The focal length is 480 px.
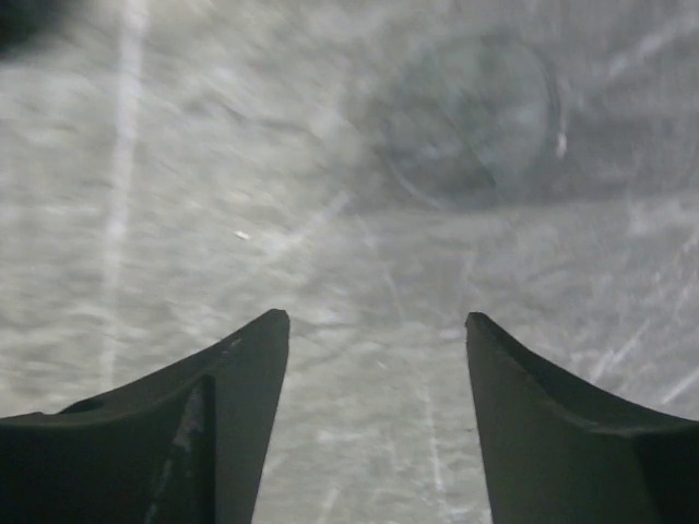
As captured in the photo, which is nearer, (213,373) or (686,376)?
(213,373)

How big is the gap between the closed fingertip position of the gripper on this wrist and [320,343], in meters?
0.080

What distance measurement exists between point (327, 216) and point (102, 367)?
13.6cm

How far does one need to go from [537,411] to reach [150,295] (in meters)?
0.185

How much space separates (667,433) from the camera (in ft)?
0.130

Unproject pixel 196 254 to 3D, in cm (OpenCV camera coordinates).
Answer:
(-6.3, -0.3, 20.4)

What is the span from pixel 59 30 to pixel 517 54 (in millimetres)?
154

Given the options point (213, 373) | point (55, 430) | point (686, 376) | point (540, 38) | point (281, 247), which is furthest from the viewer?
point (686, 376)

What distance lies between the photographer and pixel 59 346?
9.11 inches

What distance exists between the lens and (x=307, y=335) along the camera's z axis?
0.727 ft

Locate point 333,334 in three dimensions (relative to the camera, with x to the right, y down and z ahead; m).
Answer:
(-0.007, 0.033, 0.220)

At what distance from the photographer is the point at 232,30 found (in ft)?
0.527

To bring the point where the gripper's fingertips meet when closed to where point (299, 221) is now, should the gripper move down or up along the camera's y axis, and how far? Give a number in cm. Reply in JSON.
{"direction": "up", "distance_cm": 3.5}

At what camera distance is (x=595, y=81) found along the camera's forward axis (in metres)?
0.160

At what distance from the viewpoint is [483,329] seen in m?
0.120

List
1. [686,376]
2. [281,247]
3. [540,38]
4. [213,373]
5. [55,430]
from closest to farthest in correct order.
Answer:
[55,430]
[213,373]
[540,38]
[281,247]
[686,376]

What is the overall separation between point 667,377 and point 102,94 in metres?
0.279

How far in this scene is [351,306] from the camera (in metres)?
0.213

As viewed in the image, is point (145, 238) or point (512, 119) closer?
point (512, 119)

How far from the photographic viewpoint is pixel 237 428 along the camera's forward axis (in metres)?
0.103

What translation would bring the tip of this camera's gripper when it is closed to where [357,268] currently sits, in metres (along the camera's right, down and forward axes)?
(-0.004, -0.015, 0.053)

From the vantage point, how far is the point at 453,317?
213mm

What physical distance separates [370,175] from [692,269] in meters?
0.148

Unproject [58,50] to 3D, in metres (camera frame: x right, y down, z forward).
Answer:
(-0.098, -0.071, 0.168)

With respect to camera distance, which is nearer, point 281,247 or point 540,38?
point 540,38

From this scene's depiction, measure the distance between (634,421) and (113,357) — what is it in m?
0.229

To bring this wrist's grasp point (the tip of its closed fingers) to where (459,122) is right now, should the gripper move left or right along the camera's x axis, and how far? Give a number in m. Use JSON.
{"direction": "right", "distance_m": 0.032}
